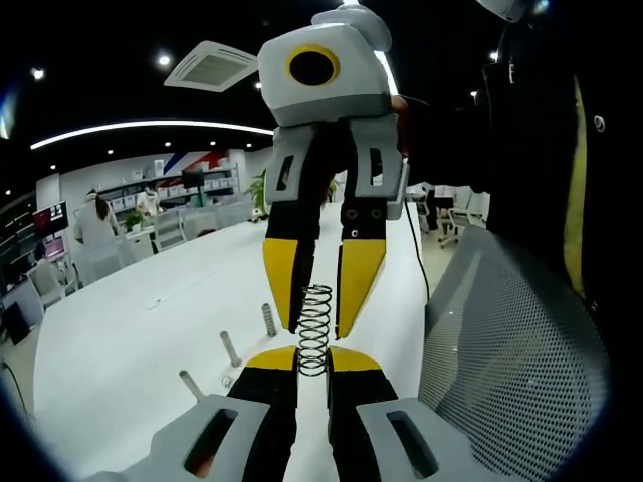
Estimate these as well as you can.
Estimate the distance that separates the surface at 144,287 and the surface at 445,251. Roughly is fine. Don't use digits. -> three hundred forty-two centimetres
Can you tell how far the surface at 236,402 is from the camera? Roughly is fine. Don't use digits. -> five centimetres
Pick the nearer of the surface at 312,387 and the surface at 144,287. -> the surface at 312,387
